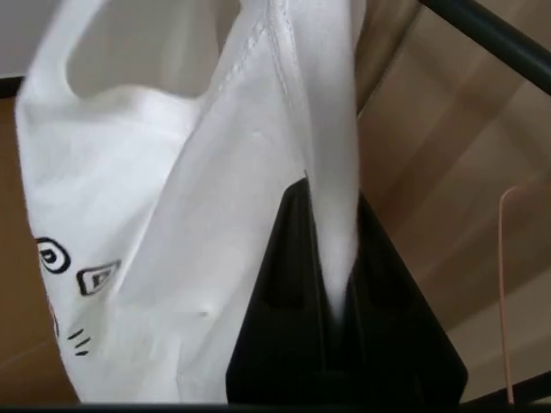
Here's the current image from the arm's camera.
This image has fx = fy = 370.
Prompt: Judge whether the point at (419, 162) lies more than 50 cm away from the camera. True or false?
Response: true

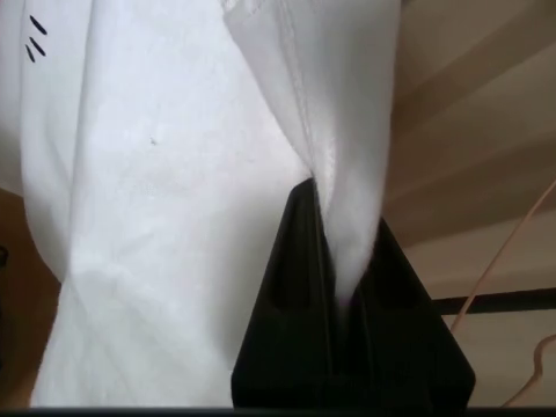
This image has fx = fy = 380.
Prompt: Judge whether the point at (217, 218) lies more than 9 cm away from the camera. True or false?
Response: true

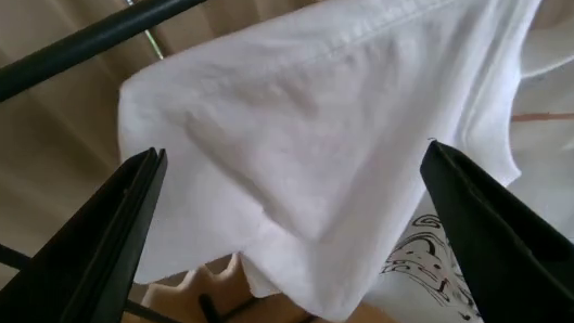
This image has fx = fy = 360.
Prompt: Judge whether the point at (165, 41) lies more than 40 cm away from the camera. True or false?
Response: true

